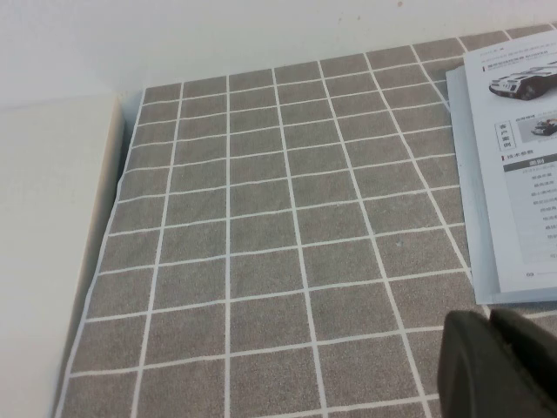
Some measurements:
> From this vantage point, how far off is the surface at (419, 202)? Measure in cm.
37.6
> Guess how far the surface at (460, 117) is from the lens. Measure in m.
0.456
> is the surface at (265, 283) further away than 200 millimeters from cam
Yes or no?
yes
